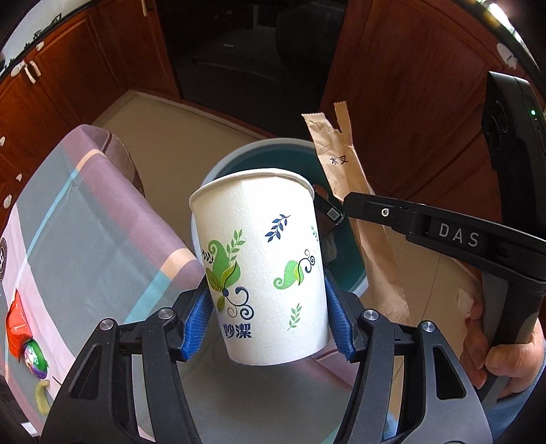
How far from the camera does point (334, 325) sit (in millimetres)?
83

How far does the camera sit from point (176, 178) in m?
0.752

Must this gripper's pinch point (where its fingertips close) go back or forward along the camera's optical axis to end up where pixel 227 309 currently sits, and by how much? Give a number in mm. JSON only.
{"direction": "back", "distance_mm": 50}

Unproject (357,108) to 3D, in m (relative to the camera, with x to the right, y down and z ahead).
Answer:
(0.221, -0.276, 0.422)

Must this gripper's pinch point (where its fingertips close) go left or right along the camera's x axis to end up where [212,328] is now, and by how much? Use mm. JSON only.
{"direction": "left", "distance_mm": 41}

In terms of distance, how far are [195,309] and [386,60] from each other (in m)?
0.488

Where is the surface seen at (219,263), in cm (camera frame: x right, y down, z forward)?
(-1.9, 1.7, 8.3)

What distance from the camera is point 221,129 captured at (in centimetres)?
84.2

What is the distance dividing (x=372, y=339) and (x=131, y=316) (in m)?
0.177

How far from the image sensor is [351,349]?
6.1 cm

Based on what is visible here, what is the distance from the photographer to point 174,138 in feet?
2.695

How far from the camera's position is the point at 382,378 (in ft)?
0.135

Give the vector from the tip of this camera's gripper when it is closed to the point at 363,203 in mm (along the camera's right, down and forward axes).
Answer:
(66, -48, 3)

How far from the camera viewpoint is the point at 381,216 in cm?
11.9

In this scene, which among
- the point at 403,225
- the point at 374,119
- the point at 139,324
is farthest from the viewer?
the point at 374,119

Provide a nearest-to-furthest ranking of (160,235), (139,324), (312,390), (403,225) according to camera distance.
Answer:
(139,324) → (403,225) → (312,390) → (160,235)

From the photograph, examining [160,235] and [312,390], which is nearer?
[312,390]

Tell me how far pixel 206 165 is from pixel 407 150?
2.263 ft

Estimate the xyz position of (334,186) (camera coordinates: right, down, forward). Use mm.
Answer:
(54, -27, 159)

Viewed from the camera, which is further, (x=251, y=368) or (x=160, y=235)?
(x=160, y=235)

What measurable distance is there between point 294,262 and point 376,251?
91mm

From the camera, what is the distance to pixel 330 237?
357 millimetres

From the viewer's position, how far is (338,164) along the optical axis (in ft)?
0.532

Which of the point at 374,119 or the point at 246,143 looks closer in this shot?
the point at 374,119

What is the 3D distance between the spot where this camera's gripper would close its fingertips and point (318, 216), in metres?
0.211

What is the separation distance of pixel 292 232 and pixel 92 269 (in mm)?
198

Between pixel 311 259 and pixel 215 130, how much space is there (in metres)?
0.893
